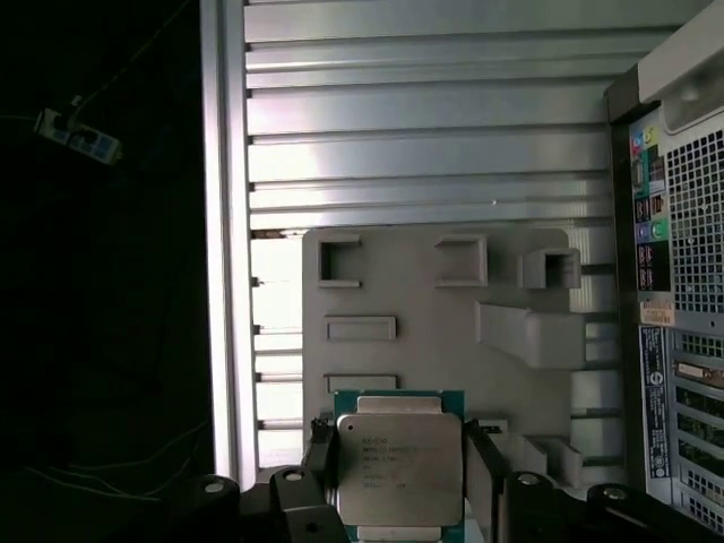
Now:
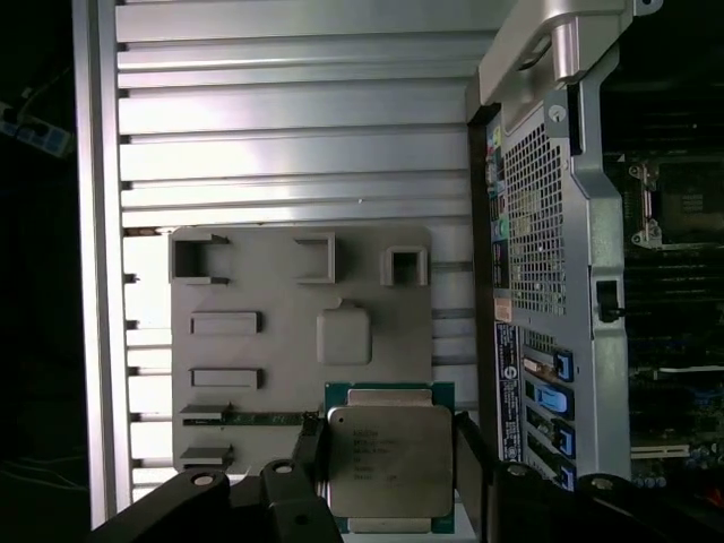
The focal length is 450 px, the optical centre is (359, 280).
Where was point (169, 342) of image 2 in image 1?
[299, 347]
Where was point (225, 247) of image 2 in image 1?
[358, 249]
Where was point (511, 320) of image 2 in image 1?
[674, 324]
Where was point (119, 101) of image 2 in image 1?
[247, 101]
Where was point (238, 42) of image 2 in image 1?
[368, 41]
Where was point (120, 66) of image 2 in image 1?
[248, 66]
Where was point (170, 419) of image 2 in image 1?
[299, 426]
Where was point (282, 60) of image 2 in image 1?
[413, 59]
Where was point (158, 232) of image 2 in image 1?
[284, 234]
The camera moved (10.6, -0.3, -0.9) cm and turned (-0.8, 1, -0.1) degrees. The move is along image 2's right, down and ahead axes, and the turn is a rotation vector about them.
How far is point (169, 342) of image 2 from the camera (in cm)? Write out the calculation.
Same point in image 1: (299, 347)
Lens distortion: small
Without the rotation = (299, 347) rotated by (0.8, -1, 0.1) degrees = (291, 341)
Shift in x = 291 − 169 = 122 px
Pixels from centre = 291 − 359 = -68 px
Depth = (focal length × move right − pixels from centre × move ahead) / shift = (450 × 10.6 − (-68) × (-0.9)) / 122 = (4770 − 61.2) / 122 = 4708.8 / 122 = 38.6 cm
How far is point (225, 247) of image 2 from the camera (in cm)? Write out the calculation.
Same point in image 1: (358, 249)
Lens distortion: small
Without the rotation = (358, 249) rotated by (0.8, -1, 0.1) degrees = (350, 243)
Shift in x = 350 − 225 = 125 px
Pixels from centre = 350 − 359 = -9 px
Depth = (focal length × move right − pixels from centre × move ahead) / shift = (450 × 10.6 − (-9) × (-0.9)) / 125 = (4770 − 8.1) / 125 = 4761.9 / 125 = 38.1 cm
